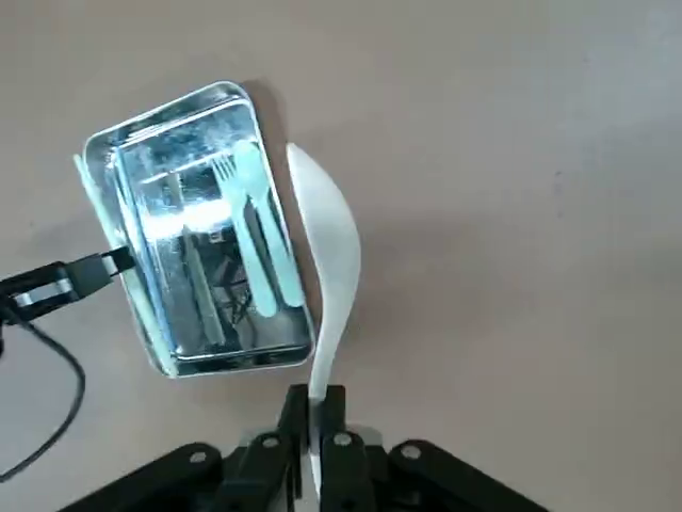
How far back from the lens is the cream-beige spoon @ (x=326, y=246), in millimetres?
144 millimetres

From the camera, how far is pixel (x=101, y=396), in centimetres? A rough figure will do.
52 centimetres

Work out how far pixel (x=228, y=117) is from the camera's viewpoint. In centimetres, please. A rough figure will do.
37 centimetres

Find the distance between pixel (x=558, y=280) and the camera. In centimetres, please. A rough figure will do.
32 centimetres

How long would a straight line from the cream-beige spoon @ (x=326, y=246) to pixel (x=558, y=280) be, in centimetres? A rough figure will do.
24 centimetres

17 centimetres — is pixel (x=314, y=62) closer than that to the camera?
no

